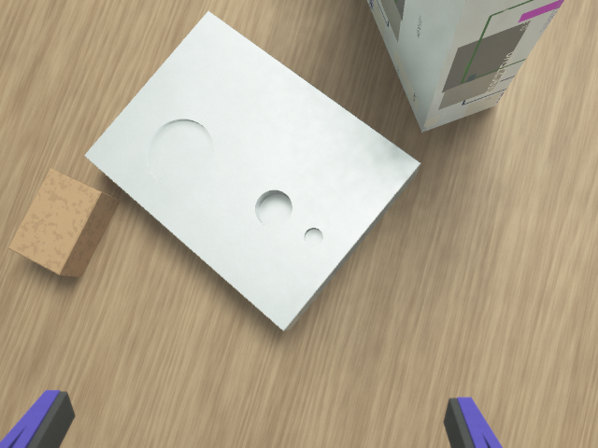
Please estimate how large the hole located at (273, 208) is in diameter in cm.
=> 2.4 centimetres
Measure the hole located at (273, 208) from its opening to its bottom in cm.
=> 1.2 centimetres
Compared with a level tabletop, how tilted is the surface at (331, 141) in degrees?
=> 0°
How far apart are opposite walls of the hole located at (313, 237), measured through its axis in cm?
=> 1.2 centimetres
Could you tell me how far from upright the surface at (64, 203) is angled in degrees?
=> 90°
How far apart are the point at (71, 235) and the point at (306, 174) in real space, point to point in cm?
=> 16.0 centimetres
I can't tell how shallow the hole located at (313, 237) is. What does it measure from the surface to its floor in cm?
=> 0.6 centimetres
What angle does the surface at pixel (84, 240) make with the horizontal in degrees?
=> 90°
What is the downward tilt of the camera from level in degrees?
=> 77°
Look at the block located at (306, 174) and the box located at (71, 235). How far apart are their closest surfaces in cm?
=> 1.1 centimetres
